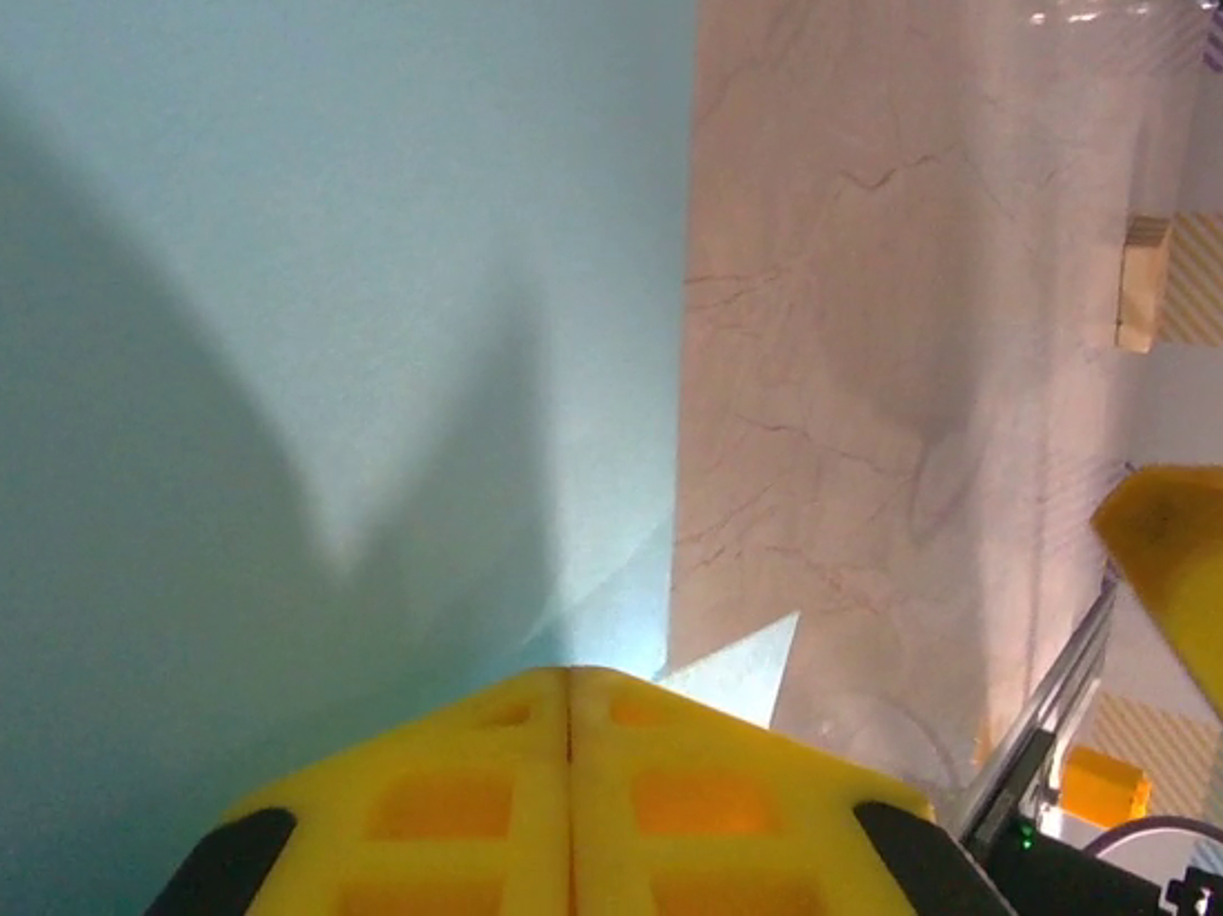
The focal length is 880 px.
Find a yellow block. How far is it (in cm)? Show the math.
Location: (1104, 788)
Opposite edges: (1092, 820), (1116, 758)
Size in pixels = √((1116 − 1092)² + (820 − 758)²) = 66 px
Real size ≈ 4.2 cm
Distance from the camera = focal length × real size / size in pixels = 880 × 4.2 / 66 = 56.0 cm
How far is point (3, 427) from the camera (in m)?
0.063
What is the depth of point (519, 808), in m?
0.065
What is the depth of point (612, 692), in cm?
8.3
